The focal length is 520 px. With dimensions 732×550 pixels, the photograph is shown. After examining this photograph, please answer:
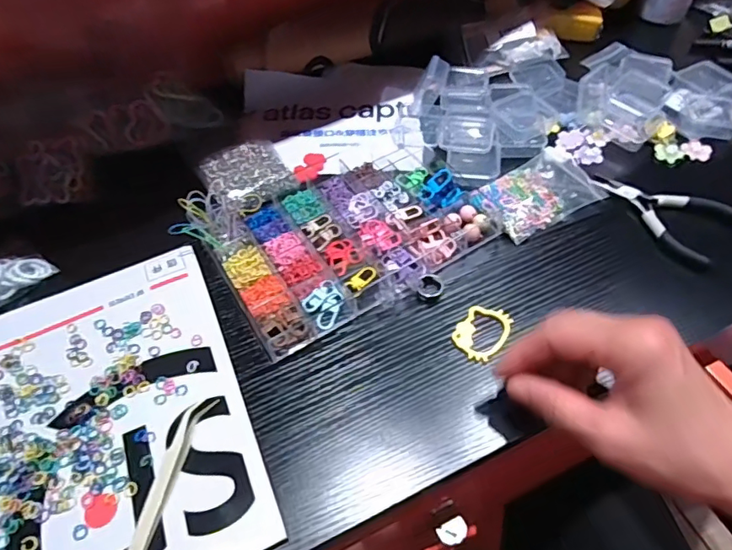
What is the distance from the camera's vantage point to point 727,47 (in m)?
0.54

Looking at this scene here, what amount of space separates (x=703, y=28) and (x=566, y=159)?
11.83 inches

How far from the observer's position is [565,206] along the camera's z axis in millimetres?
430

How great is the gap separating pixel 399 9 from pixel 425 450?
43.9 centimetres

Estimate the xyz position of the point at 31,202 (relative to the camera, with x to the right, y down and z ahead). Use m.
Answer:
(-0.293, -0.063, 0.455)

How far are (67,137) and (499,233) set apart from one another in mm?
398

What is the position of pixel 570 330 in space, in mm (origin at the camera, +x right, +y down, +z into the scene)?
(109, 30, 277)

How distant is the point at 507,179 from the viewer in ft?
1.44

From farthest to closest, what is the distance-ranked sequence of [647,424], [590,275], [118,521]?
[590,275] > [118,521] > [647,424]

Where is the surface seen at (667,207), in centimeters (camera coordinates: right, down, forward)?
(24.8, -5.6, 42.7)

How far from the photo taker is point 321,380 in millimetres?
357

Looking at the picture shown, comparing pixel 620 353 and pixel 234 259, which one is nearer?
pixel 620 353

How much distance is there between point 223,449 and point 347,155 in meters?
0.28

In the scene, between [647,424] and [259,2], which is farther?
[259,2]

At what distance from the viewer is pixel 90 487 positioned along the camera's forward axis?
31.8 centimetres

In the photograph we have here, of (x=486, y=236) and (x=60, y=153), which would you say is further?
(x=60, y=153)

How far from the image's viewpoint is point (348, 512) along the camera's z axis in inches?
12.18

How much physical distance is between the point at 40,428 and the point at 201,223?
0.18 metres

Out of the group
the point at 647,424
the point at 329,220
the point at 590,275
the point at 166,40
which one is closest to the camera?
the point at 647,424

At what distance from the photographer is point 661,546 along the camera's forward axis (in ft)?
1.54

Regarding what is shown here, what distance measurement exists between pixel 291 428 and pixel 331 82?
1.201ft

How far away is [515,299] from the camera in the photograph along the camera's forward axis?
15.16 inches

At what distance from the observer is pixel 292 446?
0.33 metres
